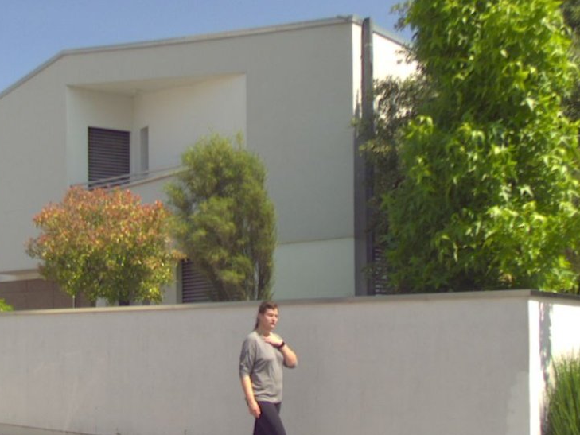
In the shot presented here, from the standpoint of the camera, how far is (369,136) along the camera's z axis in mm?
12229

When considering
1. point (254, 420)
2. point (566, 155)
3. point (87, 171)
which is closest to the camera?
point (254, 420)

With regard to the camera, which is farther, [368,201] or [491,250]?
[368,201]

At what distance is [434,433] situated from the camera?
22.7 feet

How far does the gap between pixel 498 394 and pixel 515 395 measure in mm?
129

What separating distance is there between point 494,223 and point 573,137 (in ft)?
3.26

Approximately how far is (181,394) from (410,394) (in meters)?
2.71

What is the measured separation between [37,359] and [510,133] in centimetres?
635

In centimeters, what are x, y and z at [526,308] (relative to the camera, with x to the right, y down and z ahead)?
(183, 72, 663)

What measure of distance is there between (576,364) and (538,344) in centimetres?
71

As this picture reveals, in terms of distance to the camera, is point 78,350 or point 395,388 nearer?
point 395,388

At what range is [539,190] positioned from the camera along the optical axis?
7.31 meters

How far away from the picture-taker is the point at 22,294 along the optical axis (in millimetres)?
18247

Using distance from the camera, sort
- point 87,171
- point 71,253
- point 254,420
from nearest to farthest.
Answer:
point 254,420, point 71,253, point 87,171

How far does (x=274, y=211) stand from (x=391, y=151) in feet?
10.2

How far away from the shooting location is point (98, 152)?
17.2 m

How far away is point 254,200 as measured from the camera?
8.71m

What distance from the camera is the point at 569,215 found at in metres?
7.21

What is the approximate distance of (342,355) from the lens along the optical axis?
7511mm

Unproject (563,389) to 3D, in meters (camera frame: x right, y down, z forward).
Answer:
(2.25, 1.41, 6.99)

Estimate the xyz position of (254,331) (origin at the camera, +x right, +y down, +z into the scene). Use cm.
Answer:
(-33, 101, 722)

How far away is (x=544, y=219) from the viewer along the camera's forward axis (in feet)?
22.9
